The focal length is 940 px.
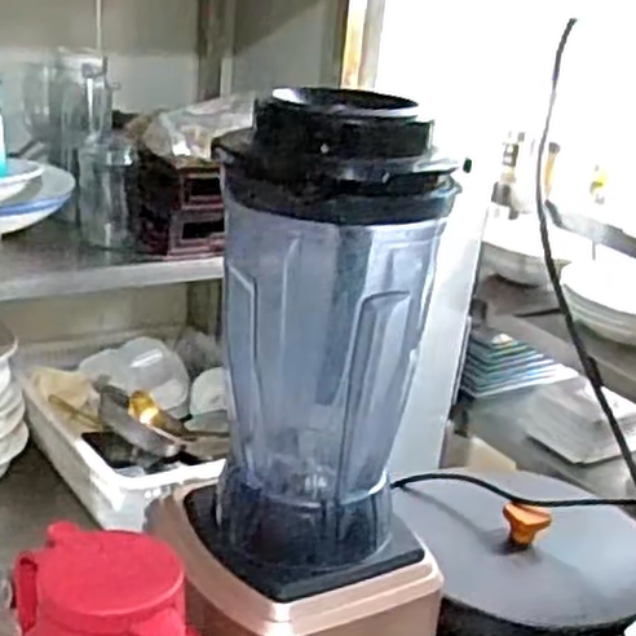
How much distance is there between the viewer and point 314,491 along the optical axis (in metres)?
0.72

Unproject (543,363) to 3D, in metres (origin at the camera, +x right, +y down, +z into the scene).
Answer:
(0.400, 0.086, 1.677)

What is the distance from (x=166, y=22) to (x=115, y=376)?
0.60 metres

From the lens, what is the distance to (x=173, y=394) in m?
1.59

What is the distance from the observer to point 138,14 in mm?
1641

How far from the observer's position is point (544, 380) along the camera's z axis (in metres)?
1.68

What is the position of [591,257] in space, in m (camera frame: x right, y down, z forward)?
(0.581, -0.119, 2.046)

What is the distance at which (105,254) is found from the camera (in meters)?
1.40

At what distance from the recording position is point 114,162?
4.498 feet

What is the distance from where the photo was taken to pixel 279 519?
2.338 feet

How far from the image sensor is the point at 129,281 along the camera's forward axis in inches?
50.44

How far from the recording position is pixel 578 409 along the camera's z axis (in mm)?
1548

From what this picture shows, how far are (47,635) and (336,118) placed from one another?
391 mm

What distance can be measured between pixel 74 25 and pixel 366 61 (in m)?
0.51

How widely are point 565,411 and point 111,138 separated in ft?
2.74

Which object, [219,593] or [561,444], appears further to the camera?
[561,444]

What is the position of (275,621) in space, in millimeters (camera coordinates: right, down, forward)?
(-31, 226, 676)

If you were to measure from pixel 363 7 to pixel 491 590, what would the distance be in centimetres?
82.8

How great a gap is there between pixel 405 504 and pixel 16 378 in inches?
31.05
